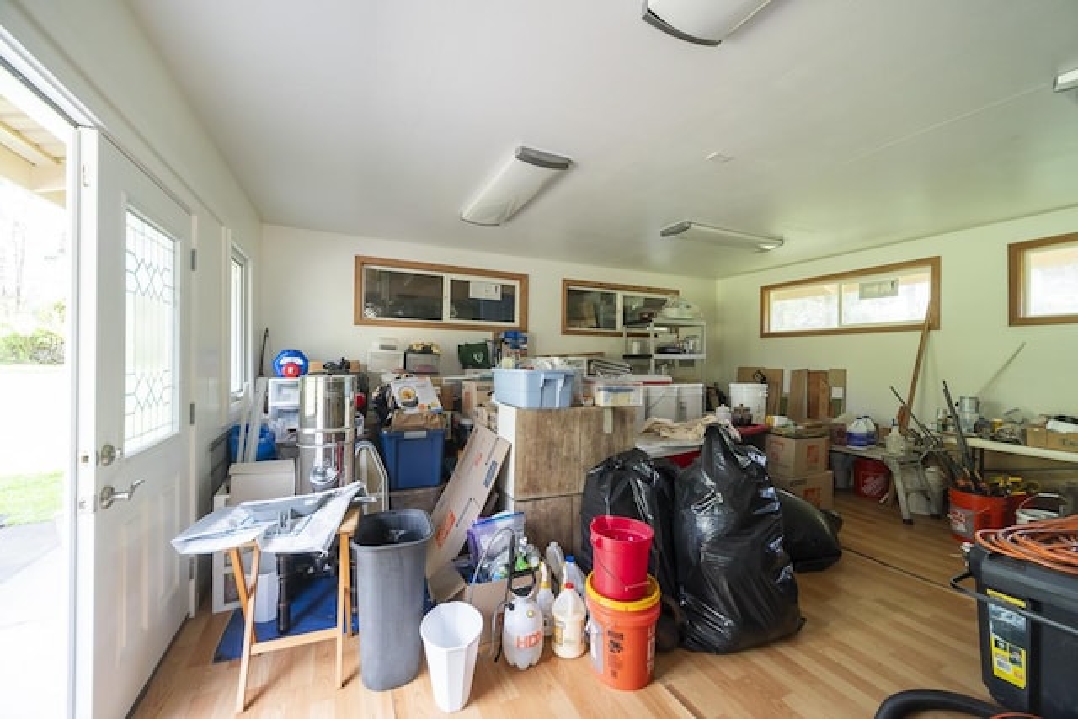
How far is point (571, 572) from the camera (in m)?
1.915
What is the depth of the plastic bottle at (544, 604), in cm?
185.9
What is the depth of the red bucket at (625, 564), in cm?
161.9
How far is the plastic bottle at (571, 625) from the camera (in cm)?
177.4
